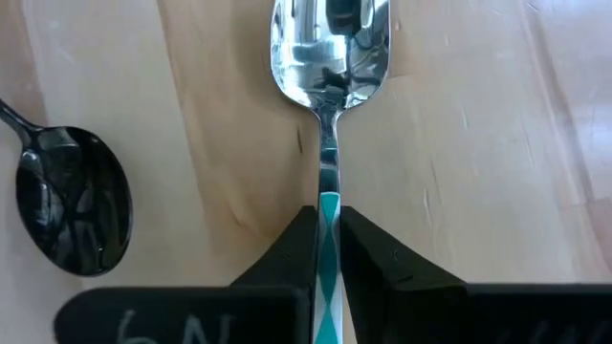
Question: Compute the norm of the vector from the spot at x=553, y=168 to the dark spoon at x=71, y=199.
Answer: 16.6 centimetres

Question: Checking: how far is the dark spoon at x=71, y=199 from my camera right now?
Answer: 8.9 centimetres

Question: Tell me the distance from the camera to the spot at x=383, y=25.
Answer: 11.0 centimetres

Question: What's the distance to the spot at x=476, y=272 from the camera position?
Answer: 11.3 centimetres

